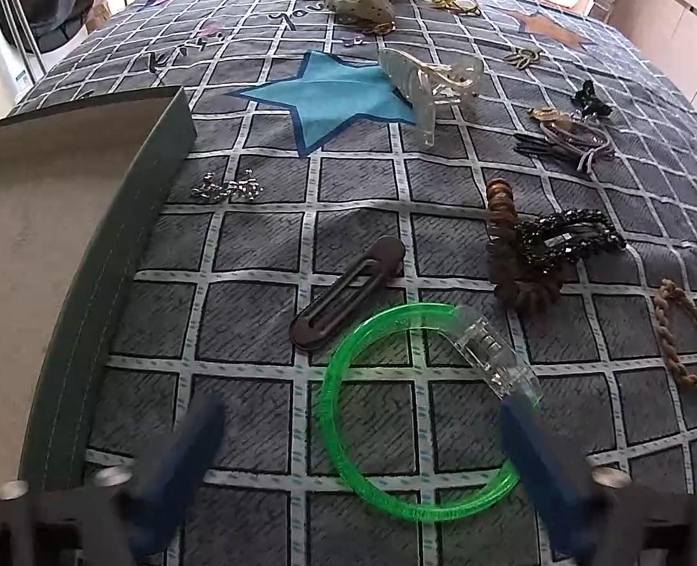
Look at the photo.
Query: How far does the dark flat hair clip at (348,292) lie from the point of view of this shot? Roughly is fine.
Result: About 16 cm.
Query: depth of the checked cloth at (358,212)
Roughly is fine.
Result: It's about 18 cm away.
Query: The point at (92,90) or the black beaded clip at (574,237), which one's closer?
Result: Should be the black beaded clip at (574,237).
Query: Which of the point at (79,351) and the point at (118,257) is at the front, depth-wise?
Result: The point at (79,351) is closest.
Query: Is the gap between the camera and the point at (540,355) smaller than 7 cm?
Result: no
